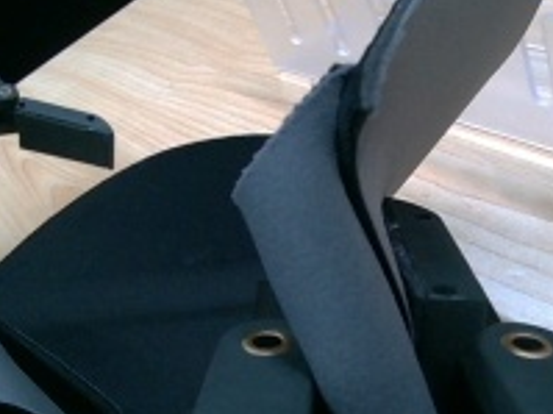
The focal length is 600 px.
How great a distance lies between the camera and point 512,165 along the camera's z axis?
9.88 inches

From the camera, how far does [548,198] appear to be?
23.1 centimetres

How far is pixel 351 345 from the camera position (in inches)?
2.60

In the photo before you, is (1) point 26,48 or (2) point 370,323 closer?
(2) point 370,323

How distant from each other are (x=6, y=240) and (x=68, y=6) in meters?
0.630

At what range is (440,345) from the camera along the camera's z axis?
2.99 inches

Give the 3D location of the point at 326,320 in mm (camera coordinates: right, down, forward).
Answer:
(6, 13, 67)

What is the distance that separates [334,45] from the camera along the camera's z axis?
313 mm

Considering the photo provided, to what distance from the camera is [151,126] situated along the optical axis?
1.291ft

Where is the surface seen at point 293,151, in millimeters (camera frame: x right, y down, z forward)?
(2, -6, 68)

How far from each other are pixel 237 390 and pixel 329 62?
0.282m

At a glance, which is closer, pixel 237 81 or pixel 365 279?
pixel 365 279

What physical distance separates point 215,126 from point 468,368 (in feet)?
1.004

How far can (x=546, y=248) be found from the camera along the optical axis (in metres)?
0.217

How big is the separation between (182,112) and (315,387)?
13.41 inches

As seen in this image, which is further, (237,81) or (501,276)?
(237,81)

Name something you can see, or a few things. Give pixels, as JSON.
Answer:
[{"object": "grey fabric", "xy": [365, 257]}]

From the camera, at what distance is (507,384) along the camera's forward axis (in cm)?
6.4
